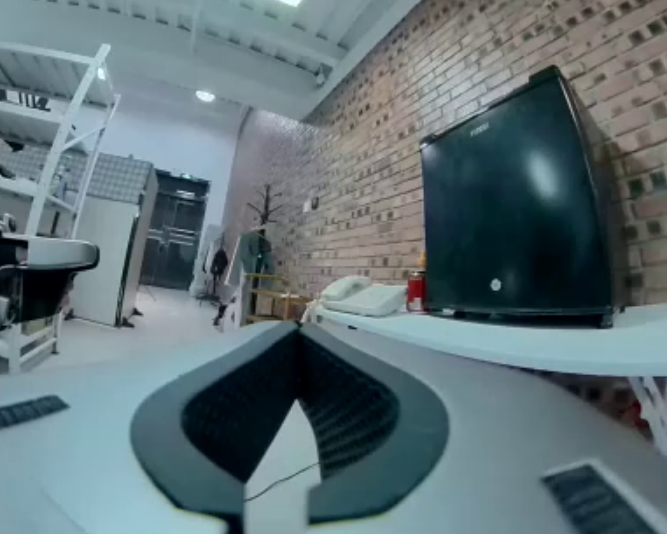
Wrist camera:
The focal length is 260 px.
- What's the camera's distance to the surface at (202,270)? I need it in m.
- ~5.66 m
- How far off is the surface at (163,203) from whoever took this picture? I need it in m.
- ~5.28 m
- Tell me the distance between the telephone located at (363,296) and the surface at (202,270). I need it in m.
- ~5.80 m
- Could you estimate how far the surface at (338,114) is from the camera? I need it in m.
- ~1.87 m
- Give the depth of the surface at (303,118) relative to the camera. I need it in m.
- ~2.49 m
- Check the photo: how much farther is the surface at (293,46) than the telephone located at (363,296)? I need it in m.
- ~1.00 m
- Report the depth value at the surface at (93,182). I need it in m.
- ~2.03 m
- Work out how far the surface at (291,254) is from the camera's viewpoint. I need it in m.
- ~2.40 m
